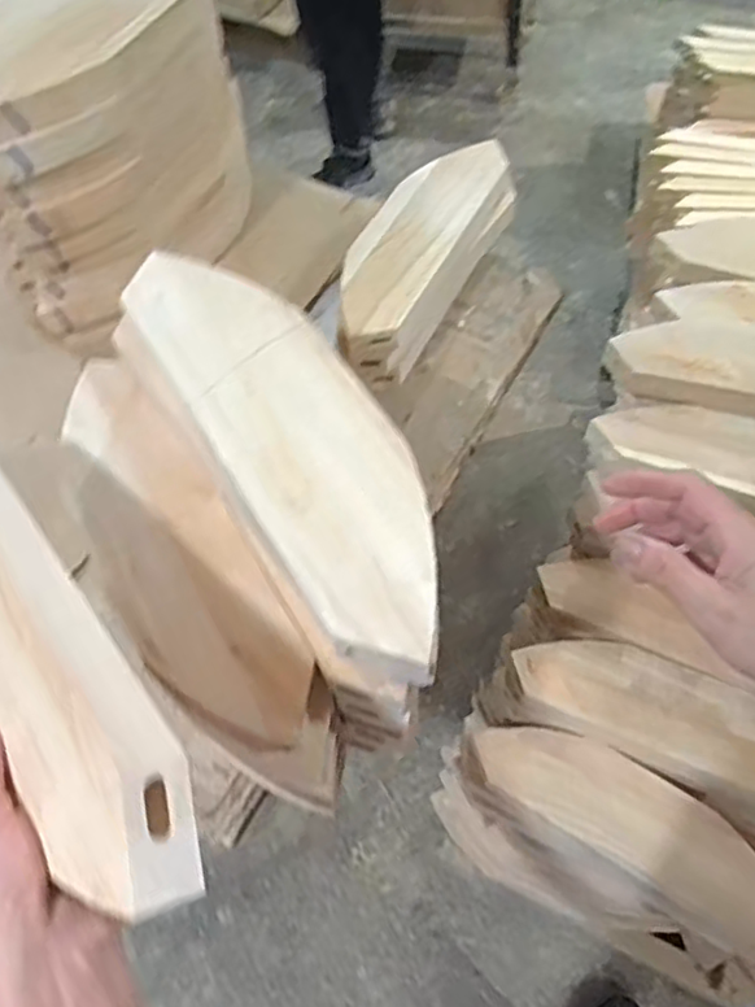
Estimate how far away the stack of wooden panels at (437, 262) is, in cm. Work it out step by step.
Edge pixels: (493, 139), (347, 359)
Actual span ≈ 28.3 cm
Span in the image = √((493 - 347)² + (359 - 139)²) = 264 px
Focal length ≈ 770 px
Depth = focal length × actual span / span in the image = 770 × 28.3 / 264 = 82.5 cm
